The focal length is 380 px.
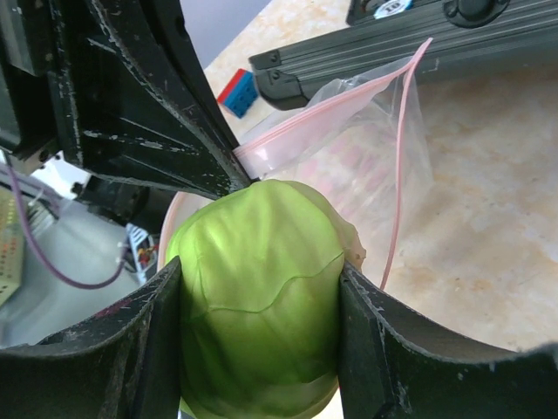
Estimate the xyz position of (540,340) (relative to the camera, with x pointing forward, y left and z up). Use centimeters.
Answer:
(27.7, -19.4, -9.6)

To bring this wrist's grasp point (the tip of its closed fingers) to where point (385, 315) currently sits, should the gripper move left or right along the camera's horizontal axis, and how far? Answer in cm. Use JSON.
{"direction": "right", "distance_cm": 3.1}

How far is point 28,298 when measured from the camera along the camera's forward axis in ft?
2.314

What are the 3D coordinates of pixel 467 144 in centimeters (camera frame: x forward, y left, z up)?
(36.9, -18.4, 6.3)

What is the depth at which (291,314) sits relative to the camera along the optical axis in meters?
0.110

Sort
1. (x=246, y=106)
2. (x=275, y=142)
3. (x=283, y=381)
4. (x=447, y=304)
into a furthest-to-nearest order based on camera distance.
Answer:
(x=246, y=106) > (x=447, y=304) > (x=275, y=142) > (x=283, y=381)

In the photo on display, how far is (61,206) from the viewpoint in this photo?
787mm

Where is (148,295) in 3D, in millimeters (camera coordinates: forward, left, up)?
(99, 35, -23)

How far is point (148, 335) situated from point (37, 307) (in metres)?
0.735

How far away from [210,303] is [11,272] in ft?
2.654

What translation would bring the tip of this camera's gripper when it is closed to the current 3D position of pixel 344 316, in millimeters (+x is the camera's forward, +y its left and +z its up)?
(-29, -27, -12)

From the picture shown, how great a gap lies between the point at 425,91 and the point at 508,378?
427mm

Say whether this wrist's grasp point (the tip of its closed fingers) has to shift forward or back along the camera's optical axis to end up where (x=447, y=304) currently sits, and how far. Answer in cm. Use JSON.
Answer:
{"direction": "forward", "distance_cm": 17.2}

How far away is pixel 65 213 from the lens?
76.6 cm

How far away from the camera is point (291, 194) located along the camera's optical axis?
0.450 feet

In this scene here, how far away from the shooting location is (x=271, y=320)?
10.9 centimetres

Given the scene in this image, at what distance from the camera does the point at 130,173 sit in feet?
0.563

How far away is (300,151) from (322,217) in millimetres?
43

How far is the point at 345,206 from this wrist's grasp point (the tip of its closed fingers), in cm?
27.8

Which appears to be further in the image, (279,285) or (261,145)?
(261,145)

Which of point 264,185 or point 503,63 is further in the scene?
point 503,63

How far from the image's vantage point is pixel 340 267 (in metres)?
0.125

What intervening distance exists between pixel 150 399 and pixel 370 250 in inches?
12.48

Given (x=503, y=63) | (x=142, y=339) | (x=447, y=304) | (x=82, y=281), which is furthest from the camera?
(x=82, y=281)

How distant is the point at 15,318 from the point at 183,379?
0.770 metres

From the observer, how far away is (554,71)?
35.2cm

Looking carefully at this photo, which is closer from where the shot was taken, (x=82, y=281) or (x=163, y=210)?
(x=163, y=210)
